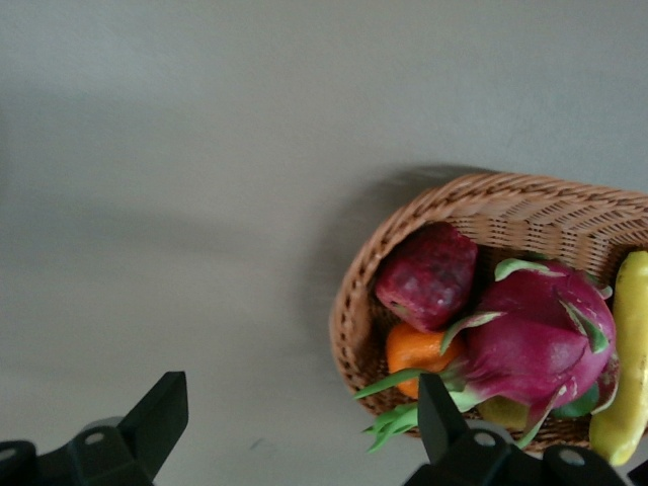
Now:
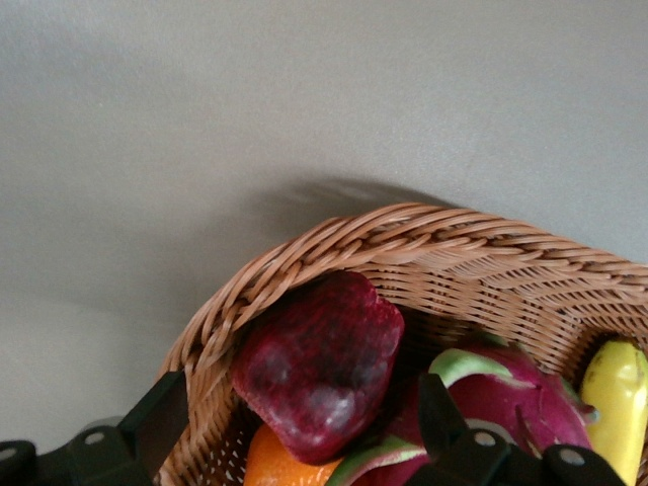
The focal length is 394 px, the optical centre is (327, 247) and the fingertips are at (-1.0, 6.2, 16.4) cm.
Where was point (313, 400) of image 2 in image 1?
[430, 289]
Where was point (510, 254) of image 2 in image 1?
[538, 195]
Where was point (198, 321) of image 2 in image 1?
[360, 257]
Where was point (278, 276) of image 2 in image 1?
[403, 225]
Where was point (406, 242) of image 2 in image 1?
[471, 197]
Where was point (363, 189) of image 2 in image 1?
[439, 171]
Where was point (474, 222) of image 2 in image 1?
[512, 179]
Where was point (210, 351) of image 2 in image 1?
[368, 273]
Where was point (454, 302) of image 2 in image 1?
[510, 237]
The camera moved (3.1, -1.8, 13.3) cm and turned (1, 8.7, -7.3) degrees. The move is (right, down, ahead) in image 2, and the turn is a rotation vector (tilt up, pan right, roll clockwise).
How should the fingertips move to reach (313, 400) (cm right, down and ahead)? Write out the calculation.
Match in image 1: (430, 289)
Lens distortion: small
Corrected for the turn = (430, 289) rotated by (-1, -8.7, 7.3) degrees = (362, 303)
Disparity in y = 303 − 400 = -97 px
Pixels from centre = 303 − 247 = 56 px
Depth = (focal length × move down − pixels from centre × move ahead) ÷ disparity = (394 × (-1.8) − 56 × 13.3) ÷ (-97) = (-709.2 − 744.8) ÷ (-97) = -1454 ÷ (-97) = 15.0 cm
Right of the camera = (x − centre x) × depth ÷ focal length = (313 − 327) × 15.0 ÷ 394 = -0.5 cm
Down from the camera = (y − centre y) × depth ÷ focal length = (400 − 247) × 15.0 ÷ 394 = 5.8 cm
From the fingertips = (right, down, depth) − fingertips = (-0.5, 5.8, 15.0) − (-1.0, 6.2, 16.4) = (0.5, -0.4, -1.4) cm
Would the fingertips close on that exact spot? yes
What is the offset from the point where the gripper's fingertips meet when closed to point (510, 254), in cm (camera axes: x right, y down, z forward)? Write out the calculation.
Match in image 1: (538, 195)
Lens distortion: small
Corrected for the turn = (538, 195) rotated by (-1, -8.7, 7.3) degrees = (470, 227)
Disparity in x = 470 − 510 = -40 px
Pixels from centre = 470 − 327 = 143 px
Depth = (focal length × move right − pixels from centre × move ahead) ÷ disparity = (394 × 3.1 − 143 × 13.3) ÷ (-40) = (1221.4 − 1901.9) ÷ (-40) = -680.5 ÷ (-40) = 17.0 cm
Right of the camera = (x − centre x) × depth ÷ focal length = (510 − 327) × 17.0 ÷ 394 = 7.9 cm
Down from the camera = (y − centre y) × depth ÷ focal length = (254 − 247) × 17.0 ÷ 394 = 0.3 cm
From the fingertips = (right, down, depth) − fingertips = (7.9, 0.3, 17.0) − (-1.0, 6.2, 16.4) = (8.9, -5.9, 0.6) cm
Would the fingertips close on that exact spot? no
